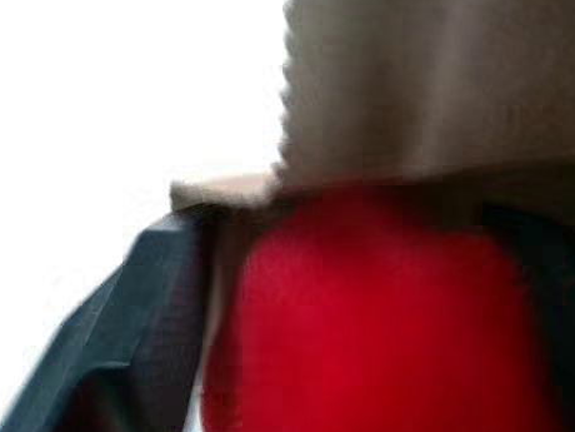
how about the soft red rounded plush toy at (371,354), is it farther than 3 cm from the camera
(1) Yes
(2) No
(1) Yes
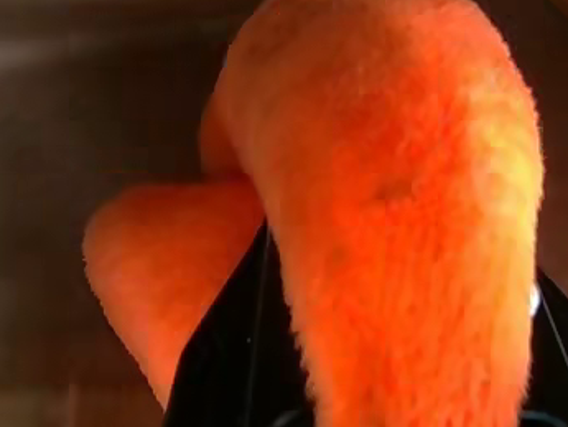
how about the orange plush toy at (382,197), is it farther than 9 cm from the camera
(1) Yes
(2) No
(2) No
